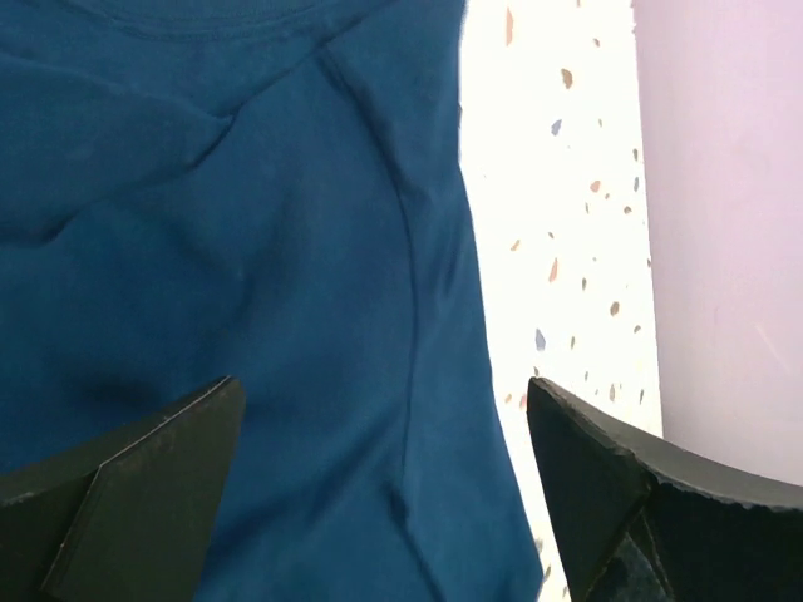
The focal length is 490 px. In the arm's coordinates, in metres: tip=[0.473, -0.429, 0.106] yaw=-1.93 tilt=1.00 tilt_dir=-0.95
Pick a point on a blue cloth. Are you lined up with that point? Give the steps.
Blue cloth: at (232, 193)
Going straight down, the gripper lands at: (261, 351)
Offset right in the image ≈ -0.013 m
Offset up in the image ≈ 0.065 m
Image right, in the arm's axes = (cos(yaw), sin(yaw)) = (cos(-1.93), sin(-1.93)) = (-0.352, -0.936)
Image up, in the arm's axes = (-sin(yaw), cos(yaw)) = (0.936, -0.352)
Move = offset right × image right + offset up × image up = -0.013 × (-0.352, -0.936) + 0.065 × (0.936, -0.352) = (0.065, -0.011) m
New position = tip + move = (0.473, -0.429) + (0.065, -0.011) = (0.538, -0.440) m
Length of the move = √(0.065² + (-0.011)²) = 0.066 m
Lined up (within 0.02 m)? 0.066 ≥ 0.02, so no
